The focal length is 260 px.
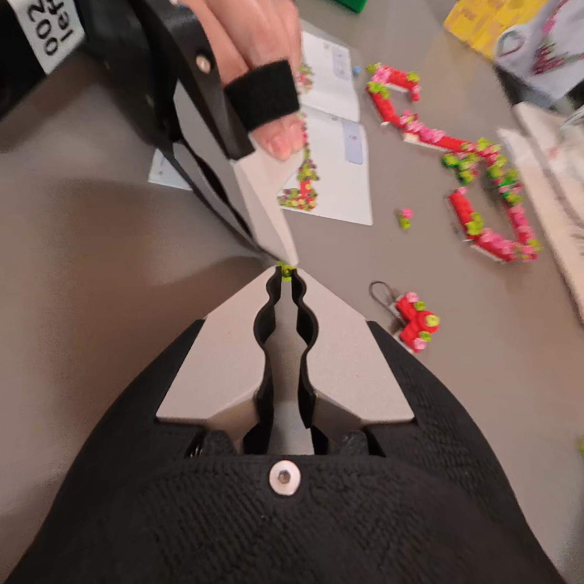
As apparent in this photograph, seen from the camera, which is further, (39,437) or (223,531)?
(39,437)

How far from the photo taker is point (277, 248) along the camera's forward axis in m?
0.15

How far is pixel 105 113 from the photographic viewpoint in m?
0.18

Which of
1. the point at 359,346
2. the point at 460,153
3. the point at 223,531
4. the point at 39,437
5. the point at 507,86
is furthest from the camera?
the point at 507,86

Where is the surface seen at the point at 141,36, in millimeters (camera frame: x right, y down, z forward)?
(-63, -107, 111)

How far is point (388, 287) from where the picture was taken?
0.21 metres

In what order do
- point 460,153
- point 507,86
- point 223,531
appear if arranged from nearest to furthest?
point 223,531, point 460,153, point 507,86

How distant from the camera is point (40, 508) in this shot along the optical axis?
104mm

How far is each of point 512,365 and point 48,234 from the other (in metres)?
0.33

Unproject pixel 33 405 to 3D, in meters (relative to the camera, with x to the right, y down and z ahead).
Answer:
(-0.115, 0.051, 0.115)

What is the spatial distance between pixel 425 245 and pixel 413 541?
233 mm

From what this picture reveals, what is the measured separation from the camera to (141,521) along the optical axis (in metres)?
0.04

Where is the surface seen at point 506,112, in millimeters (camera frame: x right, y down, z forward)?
(315, -263, 395)

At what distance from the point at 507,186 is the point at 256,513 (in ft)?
1.22

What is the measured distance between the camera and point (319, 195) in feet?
0.71

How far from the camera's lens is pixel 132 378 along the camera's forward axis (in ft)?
0.43

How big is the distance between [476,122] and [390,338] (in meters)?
0.41

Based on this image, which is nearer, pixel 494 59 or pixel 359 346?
pixel 359 346

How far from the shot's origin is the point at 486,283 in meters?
0.24

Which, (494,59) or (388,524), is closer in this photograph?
(388,524)

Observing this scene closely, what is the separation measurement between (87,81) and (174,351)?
22.5 cm

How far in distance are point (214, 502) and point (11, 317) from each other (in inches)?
5.73

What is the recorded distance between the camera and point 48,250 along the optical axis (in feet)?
0.46
